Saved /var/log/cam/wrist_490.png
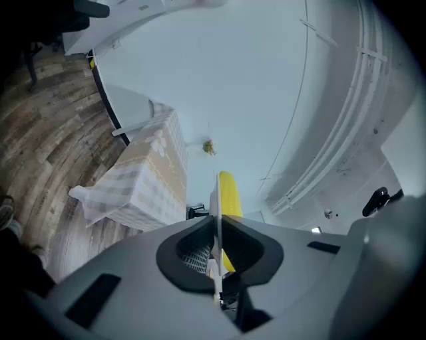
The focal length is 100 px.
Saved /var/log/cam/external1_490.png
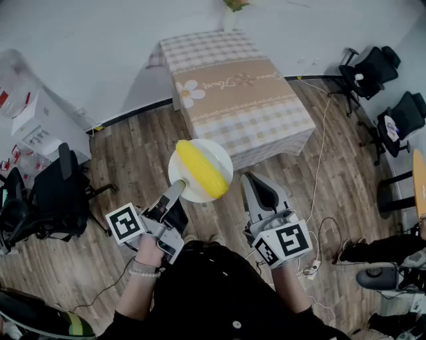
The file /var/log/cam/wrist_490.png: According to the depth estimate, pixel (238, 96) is 0.852 metres from the camera.
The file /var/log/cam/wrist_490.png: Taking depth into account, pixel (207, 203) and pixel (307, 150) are 2.578 metres apart.
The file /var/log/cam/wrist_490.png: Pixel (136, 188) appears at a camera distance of 0.287 metres.
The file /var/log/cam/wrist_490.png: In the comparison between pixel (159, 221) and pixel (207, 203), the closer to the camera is pixel (159, 221).
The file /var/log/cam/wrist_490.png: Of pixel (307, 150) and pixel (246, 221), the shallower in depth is pixel (246, 221).
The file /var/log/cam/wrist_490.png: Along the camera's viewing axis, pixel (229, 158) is 1.435 metres out.
